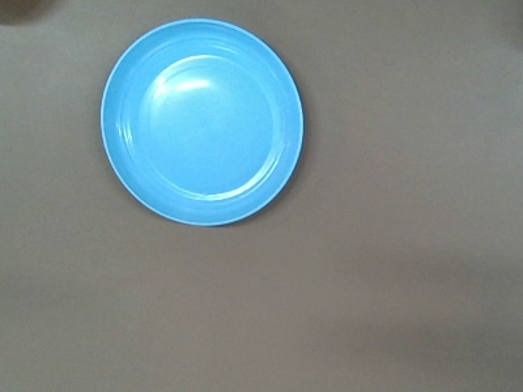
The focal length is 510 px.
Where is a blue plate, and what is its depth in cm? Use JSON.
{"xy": [203, 113], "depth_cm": 51.1}
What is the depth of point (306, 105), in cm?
51.7
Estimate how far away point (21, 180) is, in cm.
52.9
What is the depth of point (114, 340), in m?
0.572
